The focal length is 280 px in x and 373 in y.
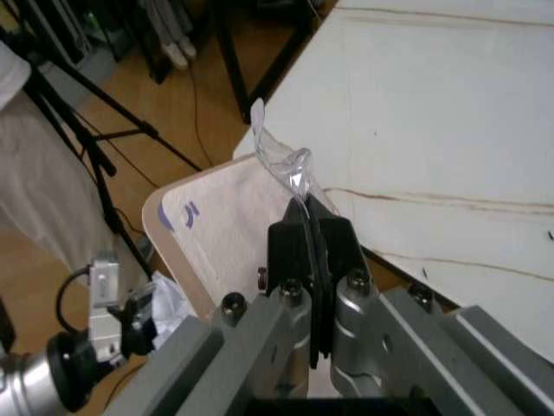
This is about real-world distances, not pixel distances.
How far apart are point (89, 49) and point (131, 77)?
0.694 m

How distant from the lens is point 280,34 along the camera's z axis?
2027mm

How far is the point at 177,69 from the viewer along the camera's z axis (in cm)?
211.8

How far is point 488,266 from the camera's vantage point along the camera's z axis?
36.5 cm

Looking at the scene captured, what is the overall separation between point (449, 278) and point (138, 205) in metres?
1.588

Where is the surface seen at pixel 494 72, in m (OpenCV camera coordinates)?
(0.387, -0.182, 0.491)

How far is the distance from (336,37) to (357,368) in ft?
2.100

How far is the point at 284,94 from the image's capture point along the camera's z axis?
0.583 m

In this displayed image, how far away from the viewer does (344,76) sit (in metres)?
0.573

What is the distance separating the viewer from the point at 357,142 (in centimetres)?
49.8

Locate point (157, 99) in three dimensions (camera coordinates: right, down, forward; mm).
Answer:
(-839, -592, 1996)

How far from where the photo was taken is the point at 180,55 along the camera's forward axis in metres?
2.013

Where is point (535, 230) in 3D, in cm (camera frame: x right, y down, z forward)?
(34.4, 2.1, 36.9)

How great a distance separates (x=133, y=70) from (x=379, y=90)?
7.445ft

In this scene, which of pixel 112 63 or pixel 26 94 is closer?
pixel 26 94

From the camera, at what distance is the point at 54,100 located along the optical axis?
2.719 ft

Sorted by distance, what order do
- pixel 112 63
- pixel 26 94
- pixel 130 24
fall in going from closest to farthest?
pixel 26 94
pixel 130 24
pixel 112 63

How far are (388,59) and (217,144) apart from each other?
49.02 inches

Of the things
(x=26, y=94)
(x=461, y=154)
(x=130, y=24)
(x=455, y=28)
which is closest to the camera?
(x=461, y=154)

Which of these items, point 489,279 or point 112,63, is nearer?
point 489,279

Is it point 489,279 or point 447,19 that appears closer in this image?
point 489,279

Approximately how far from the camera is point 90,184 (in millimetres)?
832
